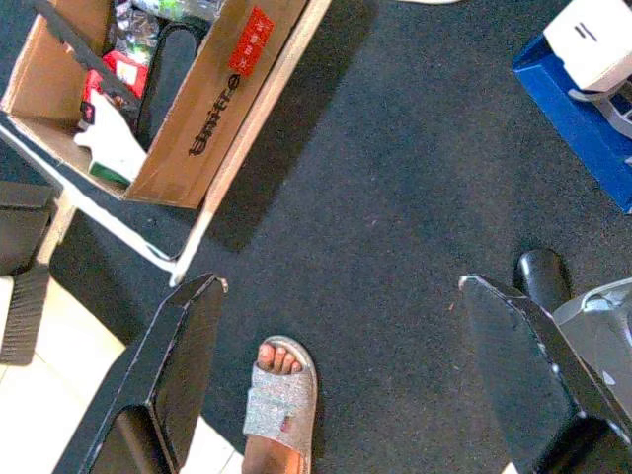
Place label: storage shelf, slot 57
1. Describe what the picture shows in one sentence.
Two dark gripper jaws are open above a dark carpet, with a foot in a grey sandal below, a cardboard box of assorted items at the upper left and a blue container at the upper right.
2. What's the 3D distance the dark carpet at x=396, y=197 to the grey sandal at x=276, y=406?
~38.3 centimetres.
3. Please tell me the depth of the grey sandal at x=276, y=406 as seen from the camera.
~64.1 centimetres.
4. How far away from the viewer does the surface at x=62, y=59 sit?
~70.0 centimetres.
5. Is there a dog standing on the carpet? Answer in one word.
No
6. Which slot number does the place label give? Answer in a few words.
Slot 57
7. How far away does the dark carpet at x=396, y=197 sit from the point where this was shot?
~64.2 centimetres.
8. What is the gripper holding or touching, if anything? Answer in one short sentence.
The gripper is open and isn't holding anything.
